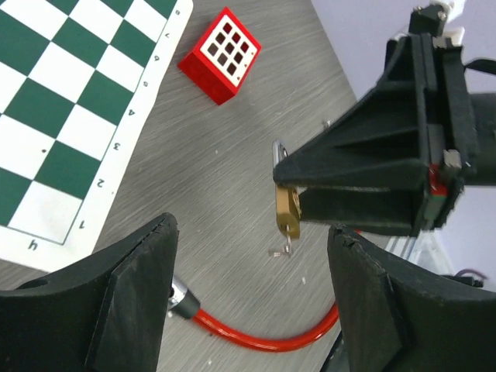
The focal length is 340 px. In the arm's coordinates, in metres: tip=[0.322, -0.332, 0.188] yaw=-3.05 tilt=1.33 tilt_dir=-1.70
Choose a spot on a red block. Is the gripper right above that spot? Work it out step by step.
Red block: at (216, 65)
Spot straight below the gripper: (110, 266)
Gap right in the image ≈ 0.062 m
Gap up in the image ≈ 0.213 m
Image right, in the arm's axes = (cos(yaw), sin(yaw)) = (cos(-3.05), sin(-3.05)) = (-0.996, -0.091)
Image up, in the arm's axes = (-sin(yaw), cos(yaw)) = (0.091, -0.996)
Move = gap right × image right + gap up × image up = 0.062 × (-0.996, -0.091) + 0.213 × (0.091, -0.996) = (-0.042, -0.218) m
Target = tip + move = (0.322, -0.332) + (-0.042, -0.218) = (0.280, -0.550) m
Distance to move = √((-0.042)² + (-0.218)²) = 0.222 m
Lined up (within 0.02 m)? 0.222 ≥ 0.02, so no
